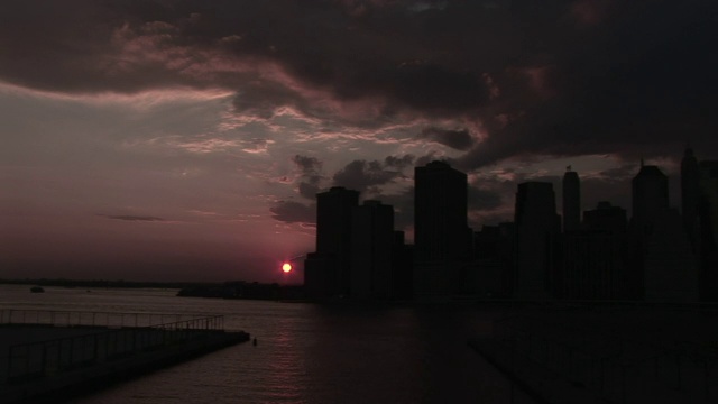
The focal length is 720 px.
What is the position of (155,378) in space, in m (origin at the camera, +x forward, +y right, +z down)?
(40.09, -11.37, 9.87)

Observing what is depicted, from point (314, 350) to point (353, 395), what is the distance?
2967cm

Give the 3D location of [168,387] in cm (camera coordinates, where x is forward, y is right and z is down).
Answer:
(3716, -984, 961)

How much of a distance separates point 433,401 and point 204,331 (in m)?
37.7

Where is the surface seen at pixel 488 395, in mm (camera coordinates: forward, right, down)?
(37000, 6678, 9974)

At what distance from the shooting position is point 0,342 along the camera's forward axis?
1999 inches

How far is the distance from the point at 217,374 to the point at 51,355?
9.60 meters

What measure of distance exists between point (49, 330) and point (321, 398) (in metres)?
39.7

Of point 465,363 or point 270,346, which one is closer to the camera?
point 465,363

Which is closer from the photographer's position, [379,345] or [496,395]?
[496,395]

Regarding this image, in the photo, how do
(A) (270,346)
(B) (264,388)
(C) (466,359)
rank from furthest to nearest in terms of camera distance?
1. (A) (270,346)
2. (C) (466,359)
3. (B) (264,388)

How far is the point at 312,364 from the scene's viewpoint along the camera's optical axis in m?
53.0

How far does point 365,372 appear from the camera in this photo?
158 feet

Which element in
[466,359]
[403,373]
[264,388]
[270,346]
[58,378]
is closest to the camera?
[58,378]

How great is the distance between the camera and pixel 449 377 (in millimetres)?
45875

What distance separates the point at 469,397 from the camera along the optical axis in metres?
36.7

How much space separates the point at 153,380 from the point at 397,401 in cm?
1368

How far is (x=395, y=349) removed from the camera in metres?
70.1

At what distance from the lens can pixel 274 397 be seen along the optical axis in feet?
117

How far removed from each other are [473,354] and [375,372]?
56.9 feet

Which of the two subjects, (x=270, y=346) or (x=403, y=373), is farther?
(x=270, y=346)

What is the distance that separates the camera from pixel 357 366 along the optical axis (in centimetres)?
5178

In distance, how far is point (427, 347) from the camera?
2916 inches
